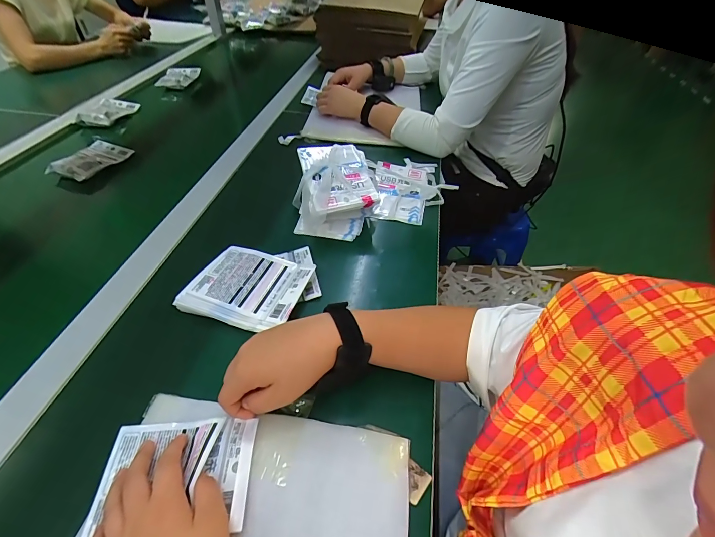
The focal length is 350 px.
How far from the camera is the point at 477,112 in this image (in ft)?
2.242

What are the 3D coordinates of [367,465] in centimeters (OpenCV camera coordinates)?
(0.9, 18.4, 32.3)

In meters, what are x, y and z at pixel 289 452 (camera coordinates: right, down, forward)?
(-0.064, 0.172, 0.325)

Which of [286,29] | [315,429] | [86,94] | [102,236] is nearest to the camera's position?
[315,429]

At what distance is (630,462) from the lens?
0.201 m

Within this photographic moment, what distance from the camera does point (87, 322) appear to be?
54.28 inches

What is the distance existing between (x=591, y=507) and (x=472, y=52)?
0.705 meters

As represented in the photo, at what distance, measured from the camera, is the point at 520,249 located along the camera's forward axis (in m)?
1.128

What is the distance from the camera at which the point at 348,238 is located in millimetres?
558

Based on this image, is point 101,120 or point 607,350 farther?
point 101,120

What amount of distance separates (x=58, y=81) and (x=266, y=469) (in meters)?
1.385

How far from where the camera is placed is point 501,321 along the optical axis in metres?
0.367

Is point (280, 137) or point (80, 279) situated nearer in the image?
point (280, 137)

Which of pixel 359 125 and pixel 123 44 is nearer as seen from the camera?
pixel 359 125

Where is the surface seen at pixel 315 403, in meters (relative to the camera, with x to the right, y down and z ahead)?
(-0.045, 0.146, 0.376)

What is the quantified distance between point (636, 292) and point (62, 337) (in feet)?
5.650

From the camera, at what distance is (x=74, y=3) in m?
1.196

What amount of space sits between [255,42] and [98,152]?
99.8 cm

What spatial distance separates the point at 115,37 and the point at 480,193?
120.5cm

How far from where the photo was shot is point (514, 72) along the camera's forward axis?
0.663 meters

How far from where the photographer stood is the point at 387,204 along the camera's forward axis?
2.016 ft

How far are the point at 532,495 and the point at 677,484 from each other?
0.341 ft

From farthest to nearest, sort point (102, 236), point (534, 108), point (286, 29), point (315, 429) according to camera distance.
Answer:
point (102, 236)
point (286, 29)
point (534, 108)
point (315, 429)
